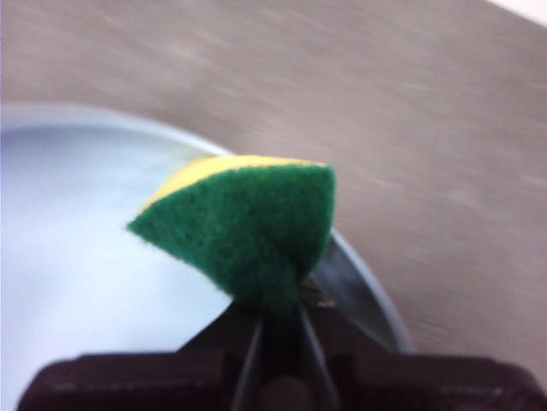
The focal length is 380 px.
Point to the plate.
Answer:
(77, 256)

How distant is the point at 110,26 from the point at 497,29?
47.0 cm

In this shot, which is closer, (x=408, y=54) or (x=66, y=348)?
(x=66, y=348)

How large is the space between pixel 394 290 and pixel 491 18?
41.5cm

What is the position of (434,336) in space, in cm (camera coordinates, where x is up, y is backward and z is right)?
(-10.3, -30.2, 12.0)

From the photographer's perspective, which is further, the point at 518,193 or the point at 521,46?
the point at 521,46

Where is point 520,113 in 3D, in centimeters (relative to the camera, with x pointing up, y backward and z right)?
(10.1, -43.0, 26.7)

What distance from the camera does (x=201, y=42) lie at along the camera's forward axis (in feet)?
1.38

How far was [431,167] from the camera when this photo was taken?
0.38 meters

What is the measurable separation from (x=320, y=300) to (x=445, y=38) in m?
0.47

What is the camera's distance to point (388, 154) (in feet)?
1.25

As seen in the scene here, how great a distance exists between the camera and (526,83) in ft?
1.49

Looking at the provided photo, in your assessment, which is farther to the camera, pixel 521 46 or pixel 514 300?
pixel 521 46

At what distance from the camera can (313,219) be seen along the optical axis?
0.10 metres

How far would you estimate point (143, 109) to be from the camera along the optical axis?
14.61 inches

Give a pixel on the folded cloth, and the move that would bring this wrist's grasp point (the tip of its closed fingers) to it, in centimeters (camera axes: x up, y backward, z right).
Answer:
(248,231), offset (1.9, 4.1, -0.8)

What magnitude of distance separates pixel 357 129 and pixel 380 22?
0.17 metres

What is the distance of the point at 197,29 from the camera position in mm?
429

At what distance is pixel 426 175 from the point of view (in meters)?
0.37
